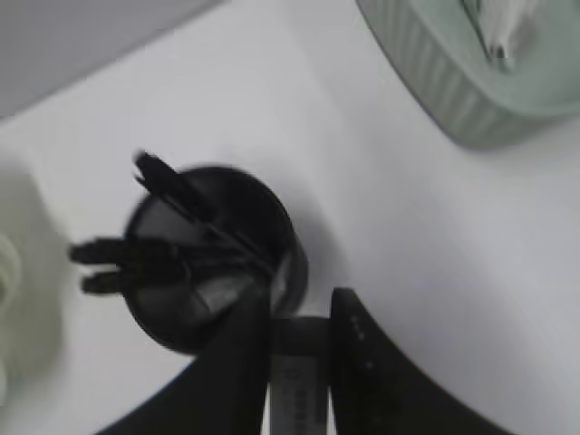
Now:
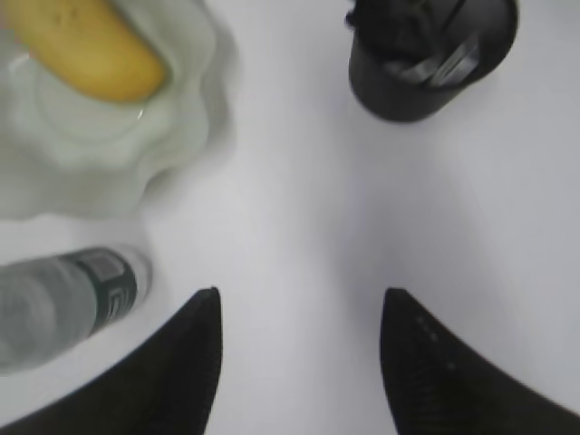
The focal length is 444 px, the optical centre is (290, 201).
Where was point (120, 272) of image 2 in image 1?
out of view
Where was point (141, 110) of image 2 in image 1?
out of view
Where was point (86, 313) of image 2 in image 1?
out of view
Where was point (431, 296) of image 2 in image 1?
out of view
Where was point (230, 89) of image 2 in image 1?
[62, 306]
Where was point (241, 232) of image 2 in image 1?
out of view
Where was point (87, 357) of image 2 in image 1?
out of view
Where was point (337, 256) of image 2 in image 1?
out of view
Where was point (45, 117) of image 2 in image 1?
out of view
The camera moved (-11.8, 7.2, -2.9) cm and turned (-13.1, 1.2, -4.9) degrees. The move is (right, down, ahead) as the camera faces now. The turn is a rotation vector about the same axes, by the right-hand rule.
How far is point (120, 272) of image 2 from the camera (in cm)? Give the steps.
In image 1: out of view, so can't triangulate
Depth ~ 29.9 cm
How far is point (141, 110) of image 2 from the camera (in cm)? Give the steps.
In image 1: out of view, so can't triangulate
Depth ~ 33.6 cm
